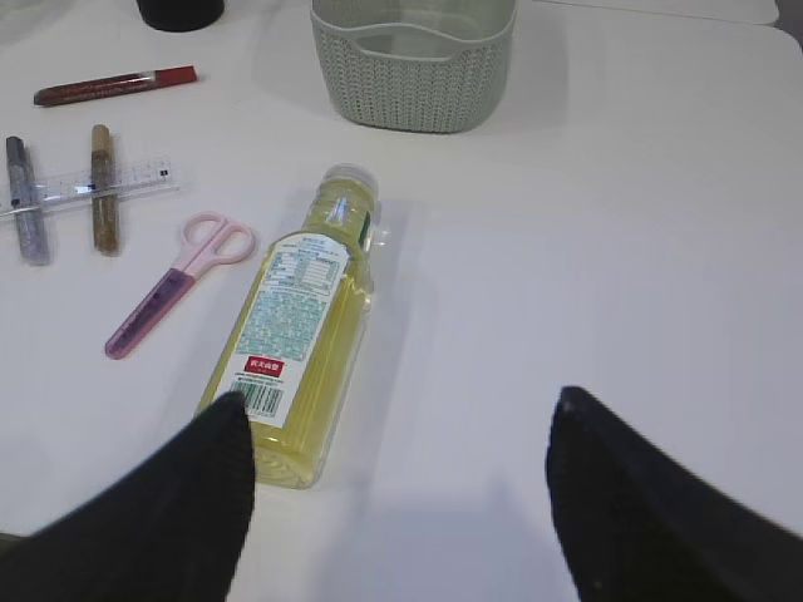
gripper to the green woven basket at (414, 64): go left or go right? Right.
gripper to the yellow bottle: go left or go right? Left.
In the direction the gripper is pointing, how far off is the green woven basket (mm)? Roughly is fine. 361 mm.
